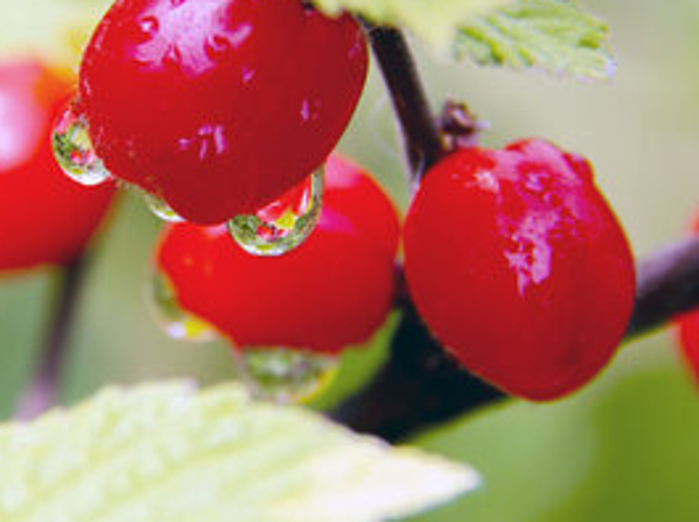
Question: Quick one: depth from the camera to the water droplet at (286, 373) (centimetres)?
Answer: approximately 11.7 cm

